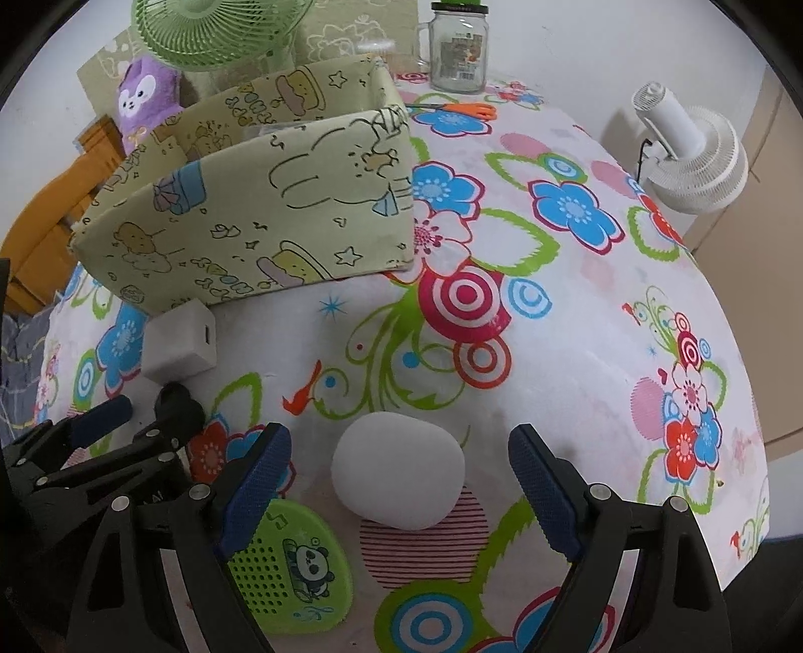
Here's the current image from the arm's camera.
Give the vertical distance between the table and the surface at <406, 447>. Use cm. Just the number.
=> 1.7
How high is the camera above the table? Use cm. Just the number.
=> 14.3
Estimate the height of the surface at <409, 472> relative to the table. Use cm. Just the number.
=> 1.7
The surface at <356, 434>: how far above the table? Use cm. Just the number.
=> 1.7
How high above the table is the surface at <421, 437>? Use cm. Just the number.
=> 1.6
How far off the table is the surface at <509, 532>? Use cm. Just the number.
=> 0.0
